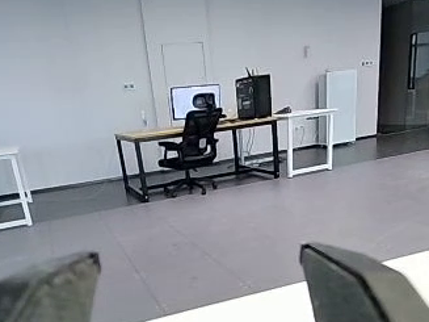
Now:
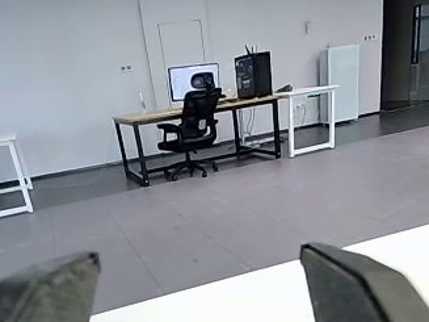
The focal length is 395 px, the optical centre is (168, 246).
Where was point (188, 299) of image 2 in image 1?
[196, 318]
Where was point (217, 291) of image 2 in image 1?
[224, 310]
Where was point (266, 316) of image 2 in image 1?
out of view
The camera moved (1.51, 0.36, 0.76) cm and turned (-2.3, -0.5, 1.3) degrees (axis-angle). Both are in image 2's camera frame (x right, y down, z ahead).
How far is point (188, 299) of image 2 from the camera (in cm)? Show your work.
Match in image 1: (196, 318)
Lens distortion: small
With the camera's turn undone = (196, 318) rotated by (2.3, 0.5, -1.3) degrees = (201, 301)
Parallax in x = 201 − 188 = 13 px
Pixels from centre = 201 − 168 = 33 px
Depth = (focal length × move right − pixels from centre × move ahead) / parallax = (395 × 1.51 − 33 × 0.76) / 13 = (596.45 − 25.08) / 13 = 571.37 / 13 = 44.0 cm
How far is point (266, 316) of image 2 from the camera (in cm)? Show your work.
Match in image 1: out of view, so can't triangulate
Depth by eye ≈ 39.7 cm
